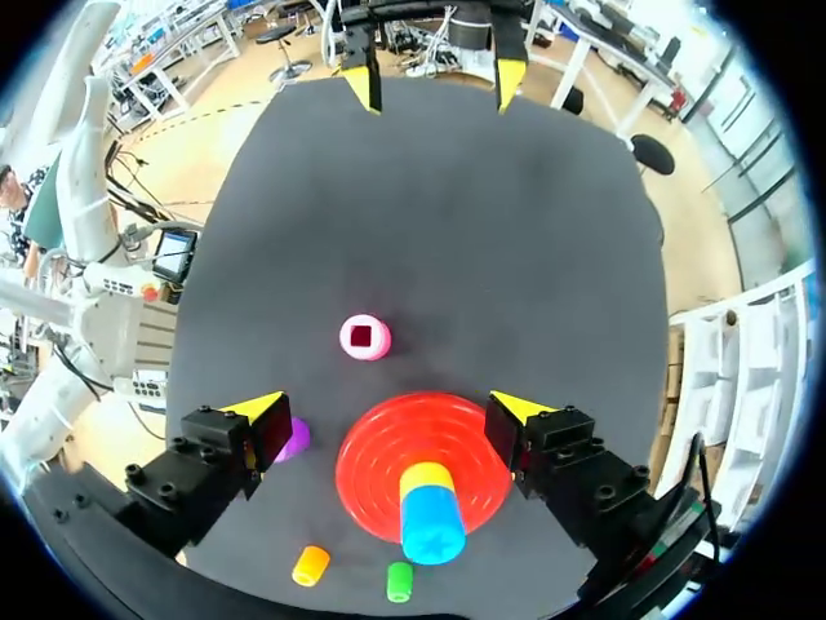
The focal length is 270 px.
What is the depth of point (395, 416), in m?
0.22
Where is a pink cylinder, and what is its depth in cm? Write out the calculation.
Location: (363, 336)
Edge pixels: (365, 314), (365, 359)
Size in the image = 359 - 314 = 45 px
Actual size ≈ 3.5 cm
Depth = focal length × actual size / size in the image = 270 × 3.5 / 45 = 21.0 cm
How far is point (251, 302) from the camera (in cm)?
27.8
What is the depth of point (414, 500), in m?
0.15
